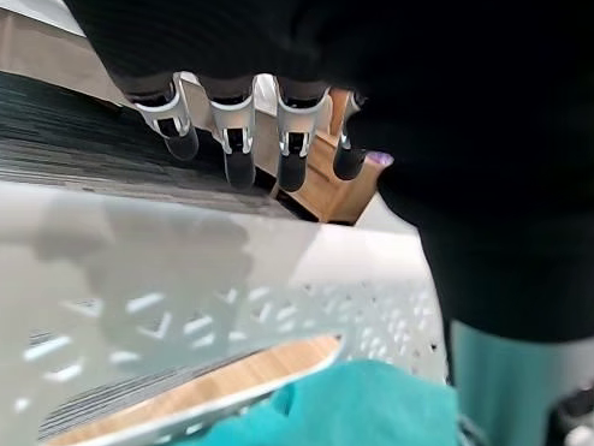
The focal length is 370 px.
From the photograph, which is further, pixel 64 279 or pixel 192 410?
pixel 192 410

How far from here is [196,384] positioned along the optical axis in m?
0.132

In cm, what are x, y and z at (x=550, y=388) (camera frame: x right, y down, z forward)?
(4.2, 2.8, 6.4)

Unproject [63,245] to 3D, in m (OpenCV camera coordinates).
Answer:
(-0.040, 0.004, 0.062)

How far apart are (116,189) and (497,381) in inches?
49.66

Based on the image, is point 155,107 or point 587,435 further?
point 155,107

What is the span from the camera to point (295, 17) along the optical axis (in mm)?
62

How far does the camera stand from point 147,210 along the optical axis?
8.4 centimetres

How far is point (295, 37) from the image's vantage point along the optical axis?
0.218 feet

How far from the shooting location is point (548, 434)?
6.9 cm

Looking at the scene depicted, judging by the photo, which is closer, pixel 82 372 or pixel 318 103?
pixel 82 372

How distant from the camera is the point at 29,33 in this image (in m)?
0.936

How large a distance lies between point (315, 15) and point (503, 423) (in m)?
0.079

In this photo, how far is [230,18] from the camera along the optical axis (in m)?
0.068

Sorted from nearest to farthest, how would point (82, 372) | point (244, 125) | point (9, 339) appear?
point (9, 339), point (82, 372), point (244, 125)

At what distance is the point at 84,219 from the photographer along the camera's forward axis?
2.69 inches

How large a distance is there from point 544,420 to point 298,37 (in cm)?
8.0

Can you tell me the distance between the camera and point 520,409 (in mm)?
67

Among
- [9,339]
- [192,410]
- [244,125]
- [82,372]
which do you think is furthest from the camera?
[244,125]

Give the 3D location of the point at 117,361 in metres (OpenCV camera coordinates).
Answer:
(-0.043, 0.033, 0.086)

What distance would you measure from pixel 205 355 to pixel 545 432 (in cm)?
9.1
